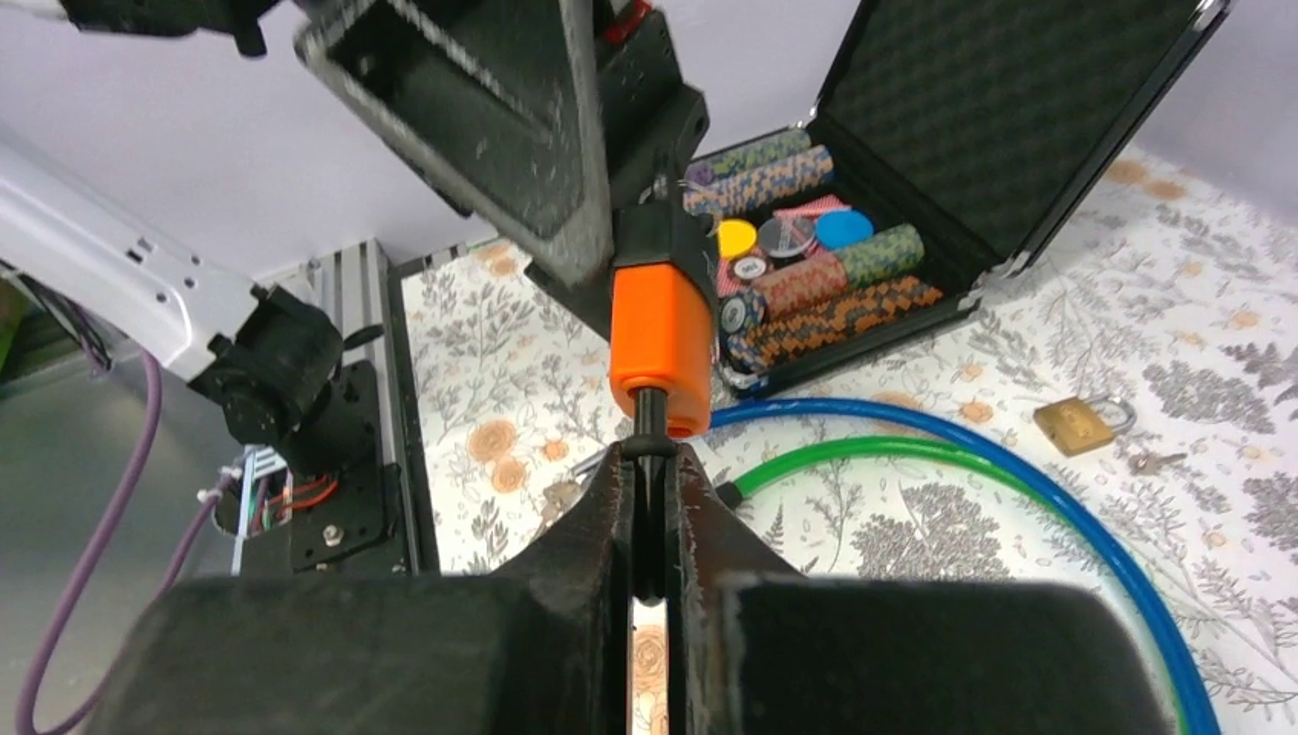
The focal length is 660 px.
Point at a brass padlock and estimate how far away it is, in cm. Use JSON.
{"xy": [1079, 421], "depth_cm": 42.9}
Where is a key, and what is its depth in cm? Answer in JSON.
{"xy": [1147, 463], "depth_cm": 41.3}
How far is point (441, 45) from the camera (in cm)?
15.1
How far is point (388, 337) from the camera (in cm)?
63.3
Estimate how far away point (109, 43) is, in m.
0.56
